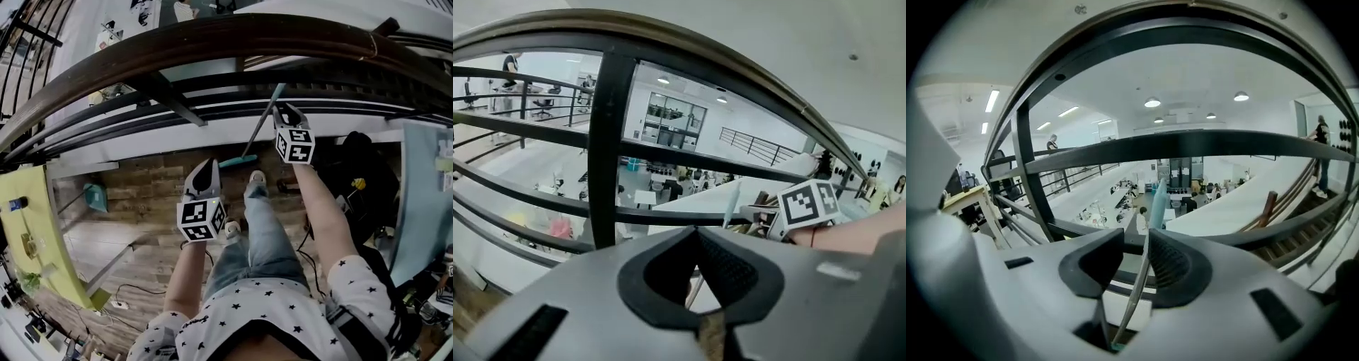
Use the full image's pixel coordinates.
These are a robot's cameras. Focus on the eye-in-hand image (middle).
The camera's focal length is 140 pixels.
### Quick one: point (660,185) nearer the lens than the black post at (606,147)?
no

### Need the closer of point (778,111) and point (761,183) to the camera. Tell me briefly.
Pretty sure it's point (778,111).

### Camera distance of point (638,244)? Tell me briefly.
Depth: 3.4 in.

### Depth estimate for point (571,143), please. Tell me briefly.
It's about 8.7 in away.

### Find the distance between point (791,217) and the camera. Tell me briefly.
Point (791,217) sits about 6.8 in away.

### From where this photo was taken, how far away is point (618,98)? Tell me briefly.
Roughly 7.8 in from the viewpoint.

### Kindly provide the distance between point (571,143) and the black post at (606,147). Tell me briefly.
~2.8 in

